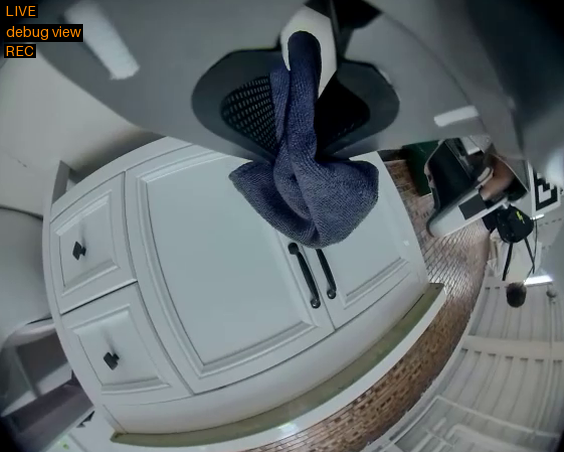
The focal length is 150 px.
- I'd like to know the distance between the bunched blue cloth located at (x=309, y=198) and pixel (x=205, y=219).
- 212 mm
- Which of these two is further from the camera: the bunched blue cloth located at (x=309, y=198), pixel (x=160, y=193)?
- pixel (x=160, y=193)
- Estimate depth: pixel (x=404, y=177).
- 1102 mm
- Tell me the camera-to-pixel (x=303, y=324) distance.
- 234 mm
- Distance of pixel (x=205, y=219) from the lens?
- 246 mm
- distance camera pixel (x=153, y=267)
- 206 mm
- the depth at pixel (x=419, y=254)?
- 332 mm
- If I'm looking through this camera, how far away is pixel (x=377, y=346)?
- 234 mm
